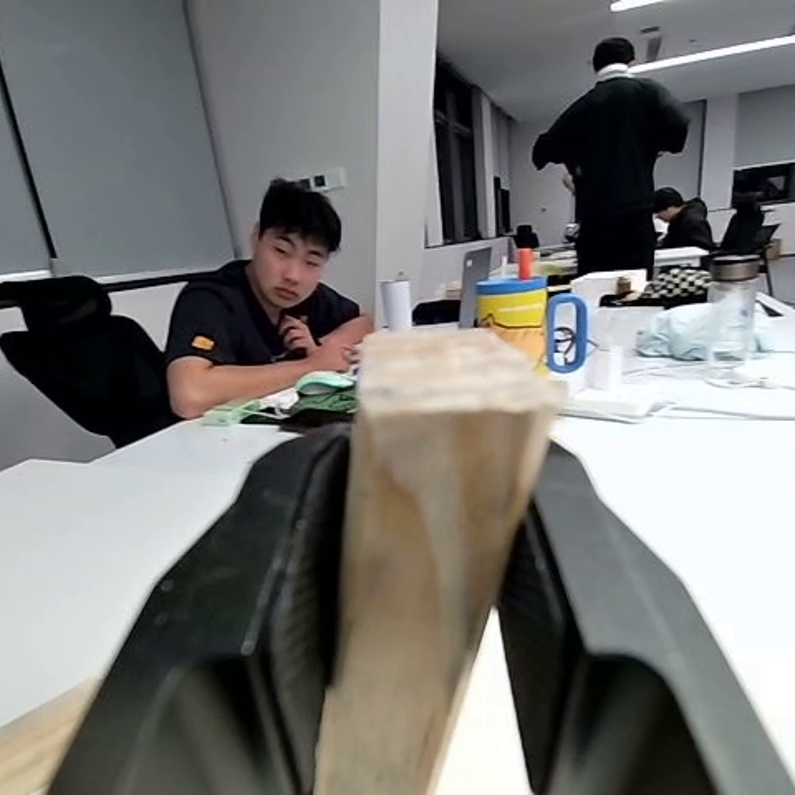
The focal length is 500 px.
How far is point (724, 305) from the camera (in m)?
0.785
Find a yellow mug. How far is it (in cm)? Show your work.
Position in the image: (515, 310)
Endpoints: (479, 325), (587, 325)
Apparent size = 587 - 479 = 108 px
Actual size: about 13.4 cm
Depth = focal length * actual size / apparent size = 500 * 13.4 / 108 = 62.0 cm
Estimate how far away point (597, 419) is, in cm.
63.9
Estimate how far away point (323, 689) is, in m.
0.073
